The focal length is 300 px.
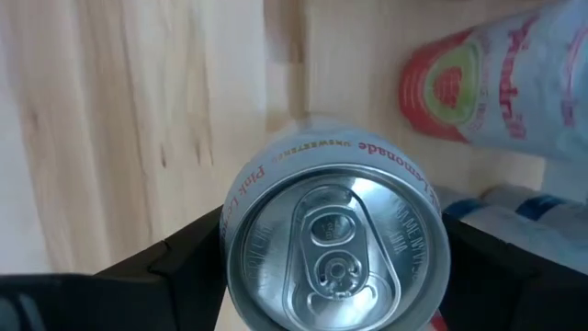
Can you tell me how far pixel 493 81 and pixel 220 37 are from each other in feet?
0.595

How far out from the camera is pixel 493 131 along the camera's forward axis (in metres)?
0.124

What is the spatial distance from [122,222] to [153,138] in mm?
75

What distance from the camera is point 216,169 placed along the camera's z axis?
9.45 inches

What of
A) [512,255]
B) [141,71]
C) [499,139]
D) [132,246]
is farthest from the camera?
[132,246]

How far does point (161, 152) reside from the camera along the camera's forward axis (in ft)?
0.756

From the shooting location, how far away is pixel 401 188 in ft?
0.245

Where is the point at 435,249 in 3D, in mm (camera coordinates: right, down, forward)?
(35, 21, 76)

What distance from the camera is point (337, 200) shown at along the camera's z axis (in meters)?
0.074

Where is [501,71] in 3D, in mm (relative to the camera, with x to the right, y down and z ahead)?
(77, -36, 112)

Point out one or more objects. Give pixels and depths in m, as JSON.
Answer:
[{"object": "can", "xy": [335, 243], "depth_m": 0.076}]

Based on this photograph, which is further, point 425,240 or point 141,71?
point 141,71

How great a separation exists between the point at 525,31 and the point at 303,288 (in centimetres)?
12.2

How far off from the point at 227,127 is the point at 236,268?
172mm

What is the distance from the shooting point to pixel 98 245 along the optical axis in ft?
0.789

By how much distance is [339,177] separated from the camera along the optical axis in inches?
2.91

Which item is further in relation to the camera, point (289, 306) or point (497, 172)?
point (497, 172)

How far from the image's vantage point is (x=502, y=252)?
2.73 inches
